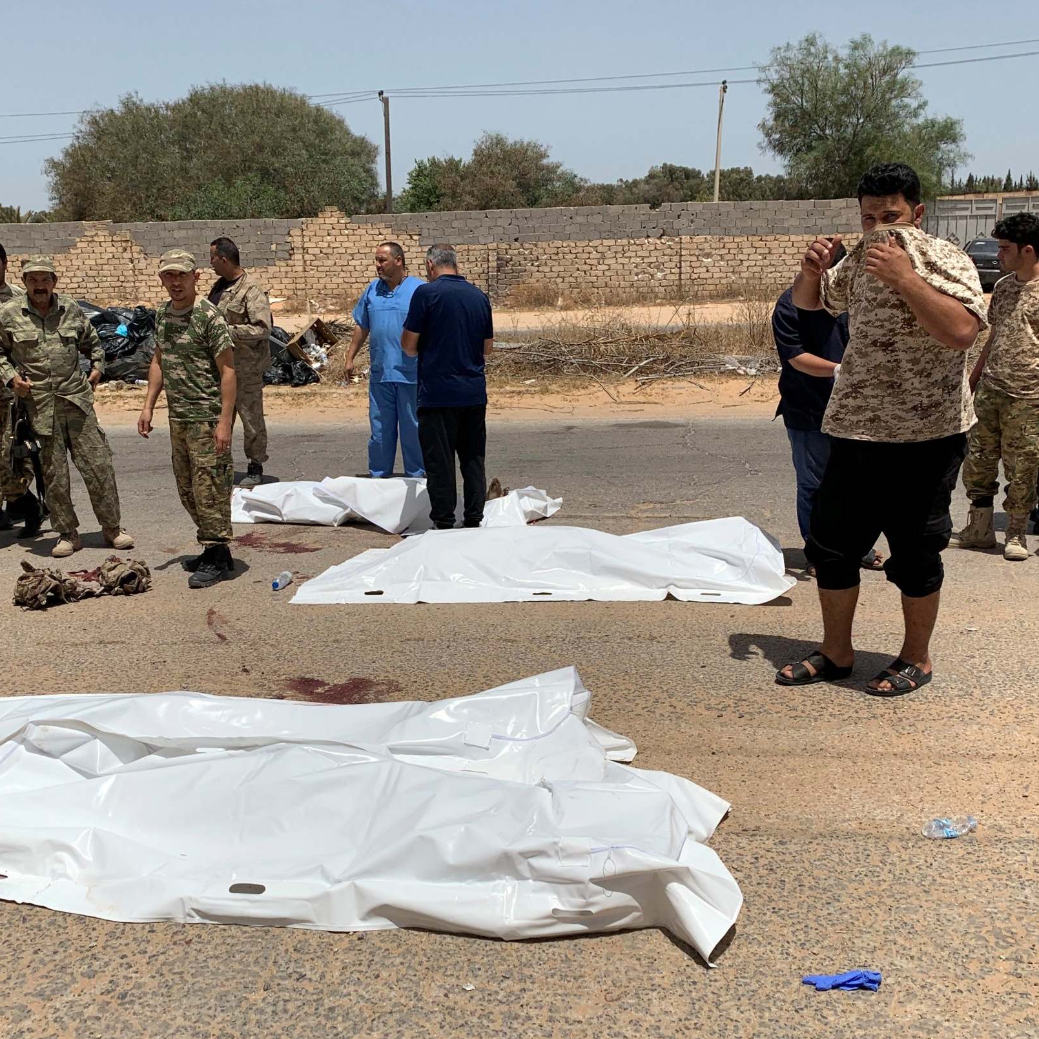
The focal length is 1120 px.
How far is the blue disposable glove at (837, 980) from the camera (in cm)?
275.2
